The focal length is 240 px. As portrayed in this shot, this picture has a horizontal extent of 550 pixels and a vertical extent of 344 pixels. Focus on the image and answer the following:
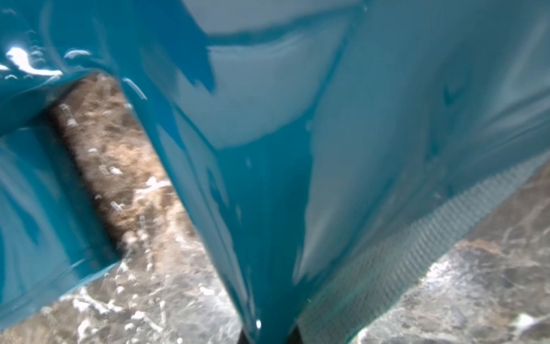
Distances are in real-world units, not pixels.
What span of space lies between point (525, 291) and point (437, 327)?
4.4 cm

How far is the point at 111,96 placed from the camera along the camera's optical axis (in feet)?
0.603

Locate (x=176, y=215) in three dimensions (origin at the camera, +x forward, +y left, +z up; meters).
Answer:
(0.175, 0.074, -0.030)

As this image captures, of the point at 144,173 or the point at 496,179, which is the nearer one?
the point at 496,179

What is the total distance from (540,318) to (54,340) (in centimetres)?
37.8

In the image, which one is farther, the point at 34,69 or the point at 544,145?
the point at 34,69

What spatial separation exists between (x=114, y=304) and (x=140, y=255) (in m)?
0.056

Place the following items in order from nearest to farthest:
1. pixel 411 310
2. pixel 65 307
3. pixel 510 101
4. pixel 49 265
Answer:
pixel 510 101, pixel 411 310, pixel 49 265, pixel 65 307

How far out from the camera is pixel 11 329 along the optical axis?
0.252 m

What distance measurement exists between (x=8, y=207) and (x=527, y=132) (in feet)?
1.122

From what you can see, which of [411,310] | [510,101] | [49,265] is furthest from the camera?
[49,265]

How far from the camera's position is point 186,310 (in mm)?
180

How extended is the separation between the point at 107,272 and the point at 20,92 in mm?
144

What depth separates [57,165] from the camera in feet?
0.617

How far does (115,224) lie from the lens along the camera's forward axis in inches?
7.63

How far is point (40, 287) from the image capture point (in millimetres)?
188

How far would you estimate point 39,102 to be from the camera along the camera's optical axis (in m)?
0.185

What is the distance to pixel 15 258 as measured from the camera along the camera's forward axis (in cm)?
19.0

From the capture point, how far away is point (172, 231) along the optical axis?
178 mm

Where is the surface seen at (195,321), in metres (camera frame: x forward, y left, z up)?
(0.179, 0.061, -0.106)

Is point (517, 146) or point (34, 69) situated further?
point (34, 69)

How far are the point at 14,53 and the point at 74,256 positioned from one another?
134mm

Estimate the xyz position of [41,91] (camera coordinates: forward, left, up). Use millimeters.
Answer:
(176, 177, 57)
